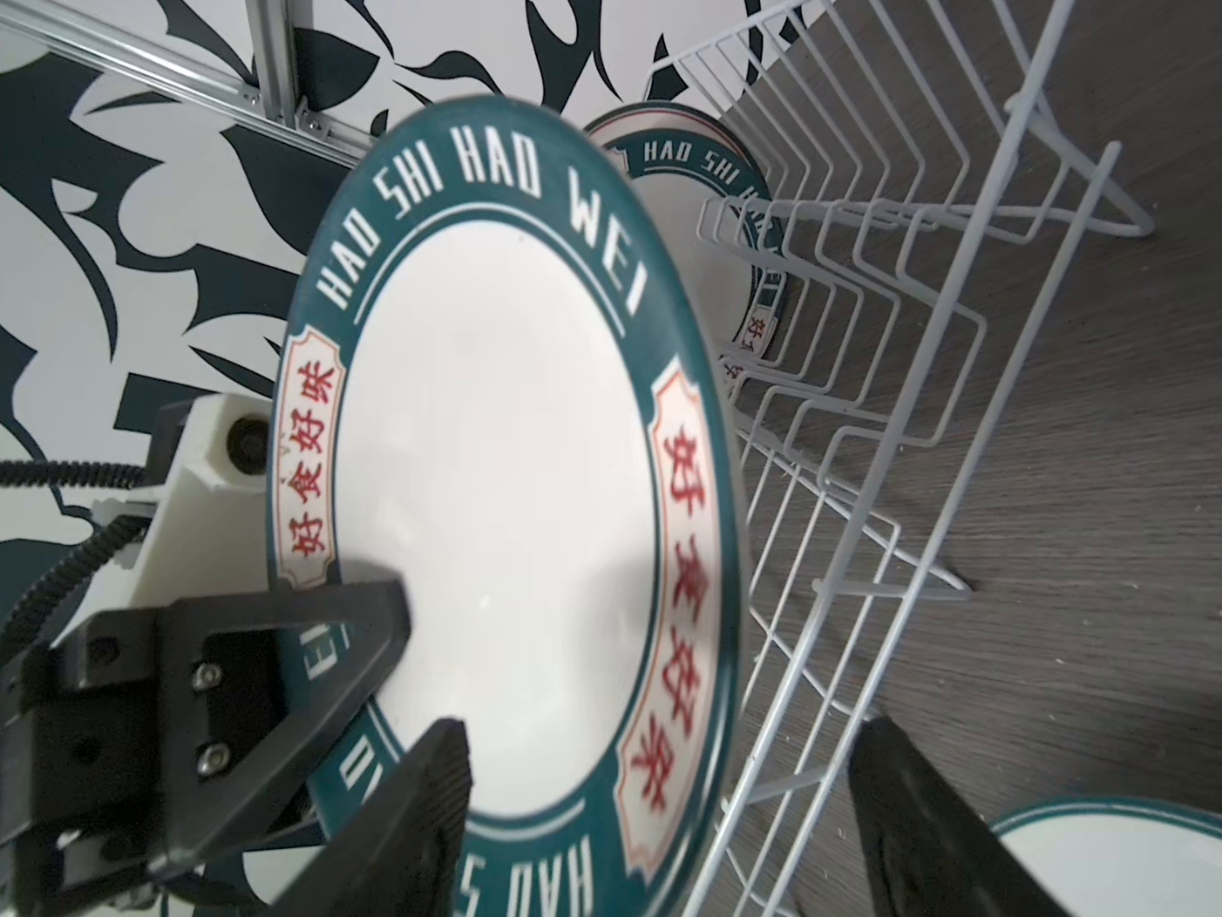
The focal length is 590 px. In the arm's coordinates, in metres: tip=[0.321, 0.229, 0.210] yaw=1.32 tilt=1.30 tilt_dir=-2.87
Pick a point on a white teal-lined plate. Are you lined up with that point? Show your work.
White teal-lined plate: pixel (500, 455)
Where the gripper would land if it went straight down: (673, 746)
Error right in the picture: about -0.034 m
Error up in the picture: about 0.056 m
Picture right, in the arm's axes = (cos(yaw), sin(yaw)) = (cos(1.32), sin(1.32)) = (0.248, 0.969)
Picture up, in the arm's axes = (-sin(yaw), cos(yaw)) = (-0.969, 0.248)
Move = error right * picture right + error up * picture up = -0.034 * (0.248, 0.969) + 0.056 * (-0.969, 0.248) = (-0.063, -0.019) m
New position = tip + move = (0.321, 0.229) + (-0.063, -0.019) = (0.258, 0.210) m
Length of the move = sqrt((-0.063)^2 + (-0.019)^2) = 0.066 m
Lined up (within 0.02 m)? 0.066 >= 0.02, so no
